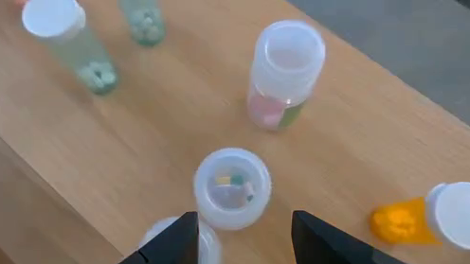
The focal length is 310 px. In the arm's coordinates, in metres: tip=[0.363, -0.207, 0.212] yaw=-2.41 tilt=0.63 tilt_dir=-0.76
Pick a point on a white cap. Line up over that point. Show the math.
White cap: at (466, 219)
Spot straight below the gripper: (246, 234)
Gap right in the image ≈ 0.083 m
Gap up in the image ≈ 0.002 m
Image right, in the arm's axes = (cos(yaw), sin(yaw)) = (cos(-2.41), sin(-2.41)) = (-0.744, -0.668)
Image up, in the arm's axes = (-sin(yaw), cos(yaw)) = (0.668, -0.744)
Move = gap right × image right + gap up × image up = 0.083 × (-0.744, -0.668) + 0.002 × (0.668, -0.744) = (-0.060, -0.057) m
Target = tip + move = (0.363, -0.207) + (-0.060, -0.057) = (0.303, -0.264) m
Length of the move = √((-0.060)² + (-0.057)²) = 0.083 m
Lined up already (within 0.02 m)? 0.083 ≥ 0.02, so no
